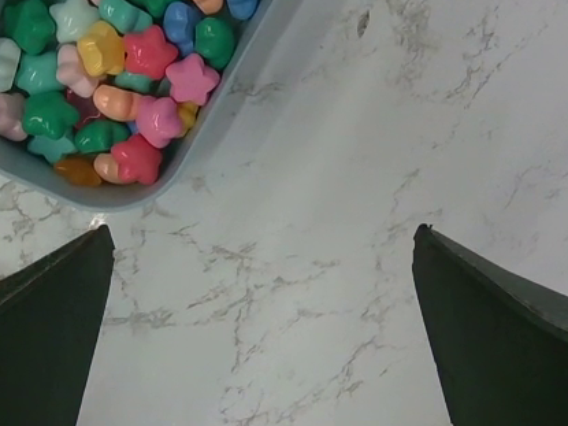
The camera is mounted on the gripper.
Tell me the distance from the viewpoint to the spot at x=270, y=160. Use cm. Estimated at 29.0 cm.
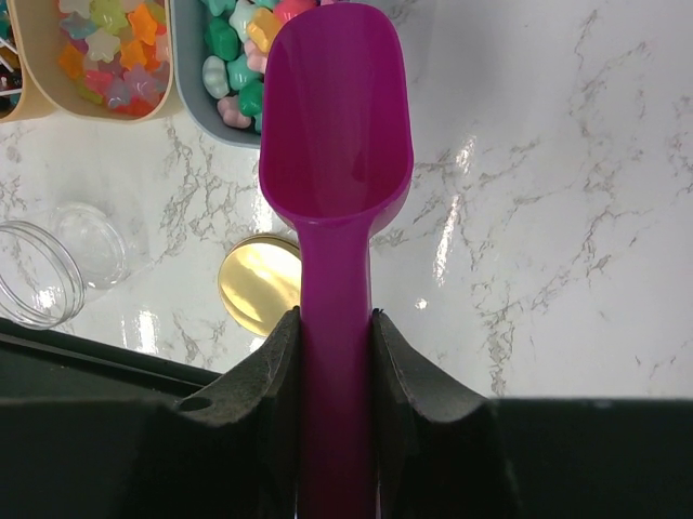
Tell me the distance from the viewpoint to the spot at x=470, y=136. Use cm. Estimated at 26.4 cm.
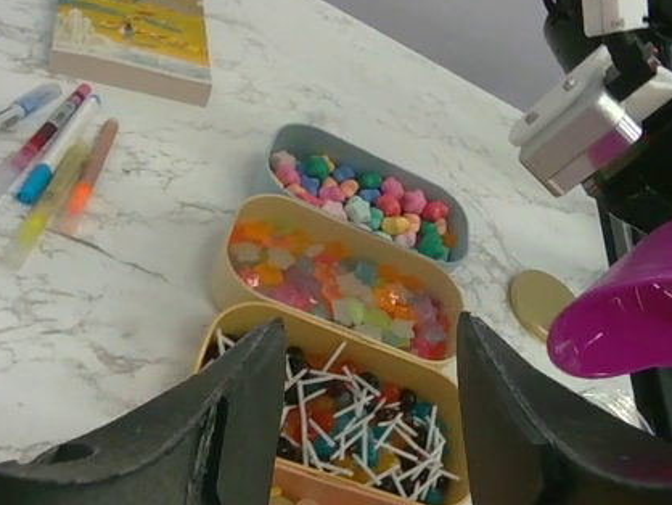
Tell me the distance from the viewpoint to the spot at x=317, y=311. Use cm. Estimated at 45.3 cm.
